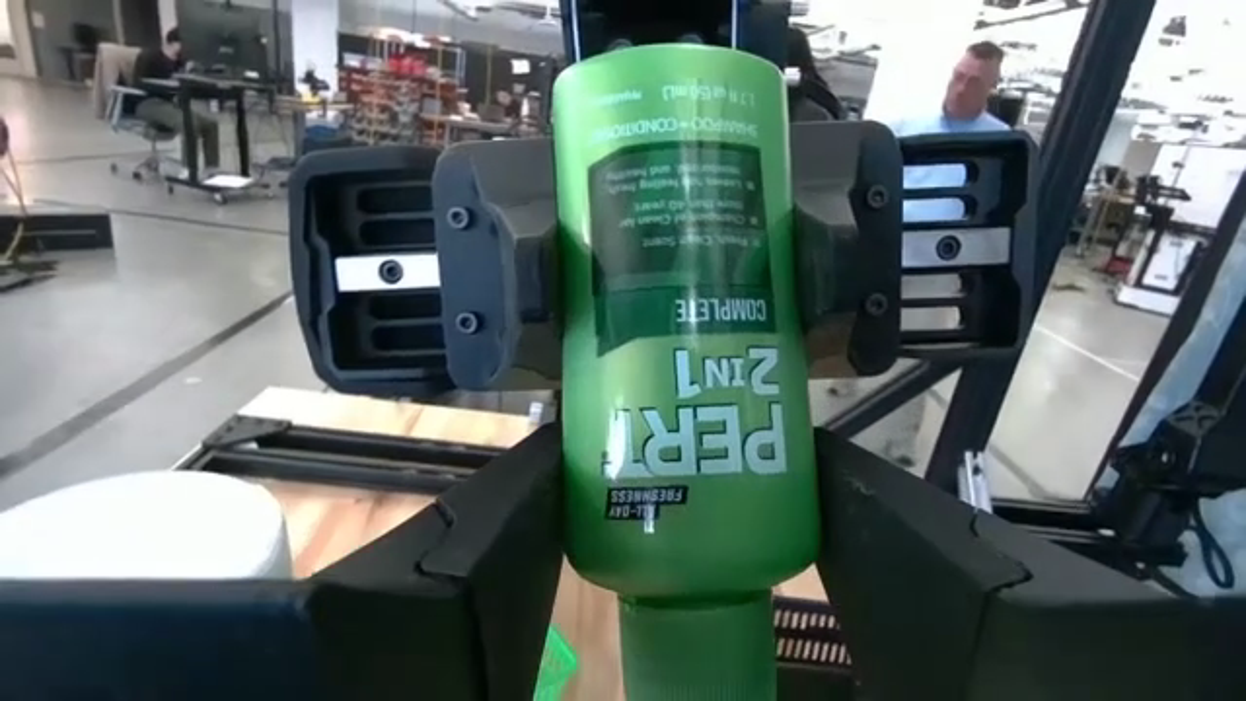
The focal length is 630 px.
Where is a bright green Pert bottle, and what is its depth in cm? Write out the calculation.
Pixel: (690, 479)
Edge pixels: (563, 376), (806, 370)
Apparent size = sqrt((806 - 563)**2 + (376 - 370)**2) = 243 px
Actual size ~ 3.7 cm
Depth = focal length * actual size / apparent size = 630 * 3.7 / 243 = 9.6 cm
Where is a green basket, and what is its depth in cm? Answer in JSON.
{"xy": [559, 655], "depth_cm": 40.8}
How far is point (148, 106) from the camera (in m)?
4.94
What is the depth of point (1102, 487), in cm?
75.1
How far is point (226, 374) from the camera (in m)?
2.75
